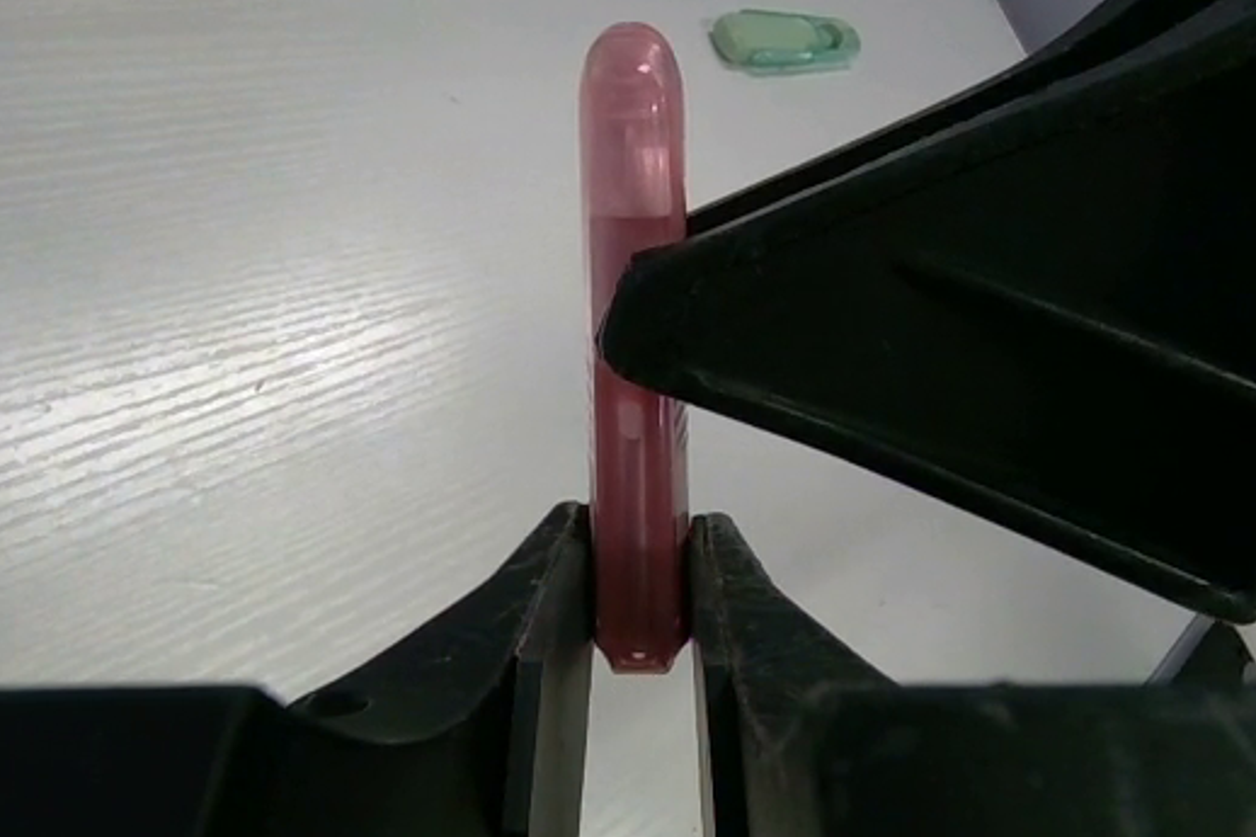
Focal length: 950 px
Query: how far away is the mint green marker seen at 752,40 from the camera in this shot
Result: It's about 43.1 centimetres away.
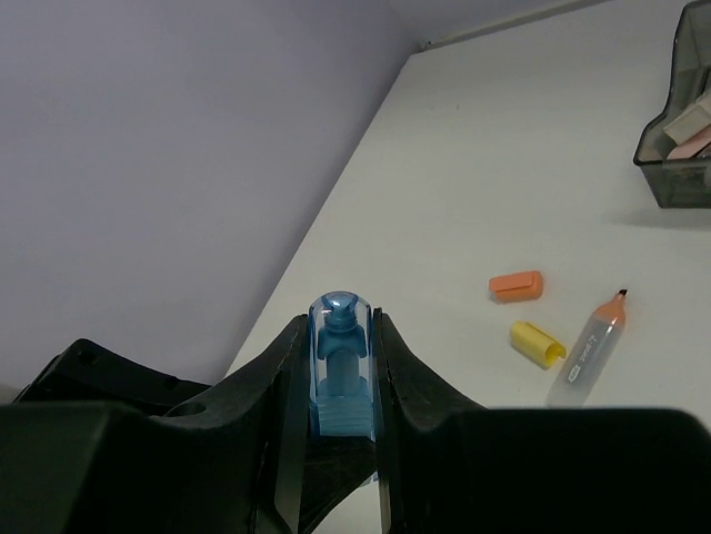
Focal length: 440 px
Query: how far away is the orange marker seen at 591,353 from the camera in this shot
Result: It's about 31.9 centimetres away.
